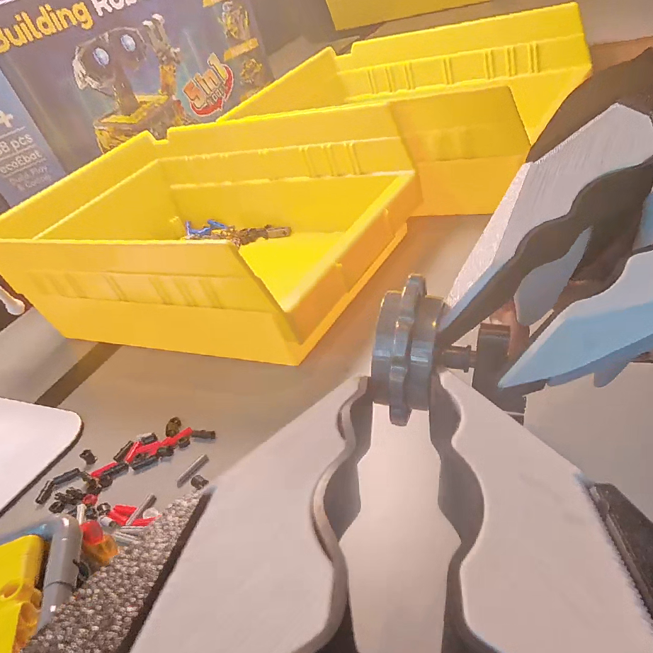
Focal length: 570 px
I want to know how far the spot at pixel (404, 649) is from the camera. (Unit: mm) about 213 mm
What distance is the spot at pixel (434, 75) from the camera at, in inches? about 26.1 in
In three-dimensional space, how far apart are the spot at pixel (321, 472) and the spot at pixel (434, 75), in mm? about 645 mm
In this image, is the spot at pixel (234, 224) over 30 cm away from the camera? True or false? true
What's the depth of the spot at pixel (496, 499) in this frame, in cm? about 8.6 cm
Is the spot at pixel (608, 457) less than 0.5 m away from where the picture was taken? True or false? true
